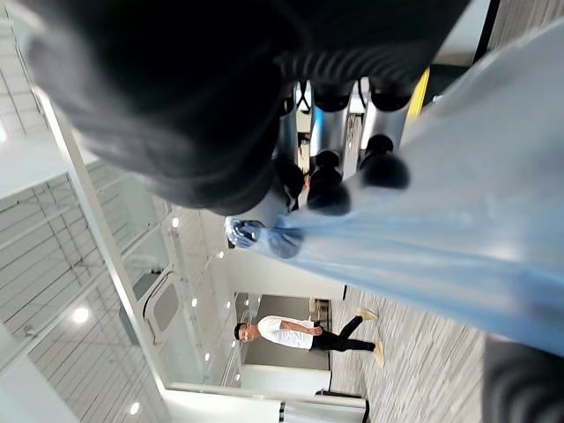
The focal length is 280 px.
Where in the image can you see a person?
[290,332]

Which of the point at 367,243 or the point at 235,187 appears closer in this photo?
the point at 235,187

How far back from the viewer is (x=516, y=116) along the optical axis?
197mm

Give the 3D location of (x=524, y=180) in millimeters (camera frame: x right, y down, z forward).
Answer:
(170, -29, 183)

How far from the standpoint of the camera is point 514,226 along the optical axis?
0.176 meters

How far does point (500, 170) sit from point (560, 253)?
6.2 cm

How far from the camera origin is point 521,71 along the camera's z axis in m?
0.211

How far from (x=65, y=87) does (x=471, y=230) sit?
208 mm

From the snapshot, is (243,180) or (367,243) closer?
(243,180)

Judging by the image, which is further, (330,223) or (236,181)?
(330,223)

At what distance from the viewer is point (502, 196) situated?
182mm

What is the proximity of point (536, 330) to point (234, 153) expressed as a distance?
0.625 feet

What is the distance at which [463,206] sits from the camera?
0.585 feet

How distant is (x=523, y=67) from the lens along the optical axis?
21.3 centimetres

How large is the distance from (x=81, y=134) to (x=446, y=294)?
192 mm

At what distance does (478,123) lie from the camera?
19.9 cm

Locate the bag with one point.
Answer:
(441,221)

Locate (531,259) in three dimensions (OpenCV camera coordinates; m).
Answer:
(0.160, 0.021, 0.168)

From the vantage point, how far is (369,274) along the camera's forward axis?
6.07 inches
